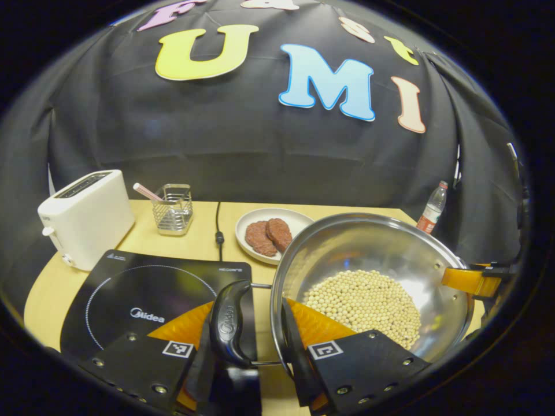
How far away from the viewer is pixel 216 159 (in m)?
0.549

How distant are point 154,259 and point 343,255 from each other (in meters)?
0.295

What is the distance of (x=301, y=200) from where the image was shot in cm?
69.4

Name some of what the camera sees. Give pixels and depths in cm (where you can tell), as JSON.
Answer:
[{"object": "wire holder", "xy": [171, 201]}, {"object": "black induction cooktop", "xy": [144, 295], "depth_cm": 17.9}, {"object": "steel pot", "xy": [374, 254], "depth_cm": 23.4}, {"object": "black cord", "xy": [220, 240]}, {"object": "white toaster", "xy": [87, 217]}]

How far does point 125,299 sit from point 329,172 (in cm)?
69.7

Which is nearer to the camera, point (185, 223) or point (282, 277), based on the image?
point (282, 277)

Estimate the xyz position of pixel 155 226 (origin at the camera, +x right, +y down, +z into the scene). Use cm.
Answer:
(-32.6, 5.4, 41.6)

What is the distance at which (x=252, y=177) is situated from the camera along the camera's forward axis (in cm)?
61.2

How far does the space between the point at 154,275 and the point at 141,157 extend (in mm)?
475

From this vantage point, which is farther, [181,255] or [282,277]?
[181,255]

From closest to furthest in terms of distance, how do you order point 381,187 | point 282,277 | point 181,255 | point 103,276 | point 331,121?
point 282,277, point 103,276, point 181,255, point 331,121, point 381,187

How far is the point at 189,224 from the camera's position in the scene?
429mm

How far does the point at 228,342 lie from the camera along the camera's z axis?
7.3 centimetres

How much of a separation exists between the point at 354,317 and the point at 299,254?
10.9cm

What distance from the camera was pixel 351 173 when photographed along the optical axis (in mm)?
664

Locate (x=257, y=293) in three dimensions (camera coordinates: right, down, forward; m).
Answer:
(-0.031, 0.168, 0.288)

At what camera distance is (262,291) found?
29.3cm

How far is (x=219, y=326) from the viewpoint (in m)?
0.083
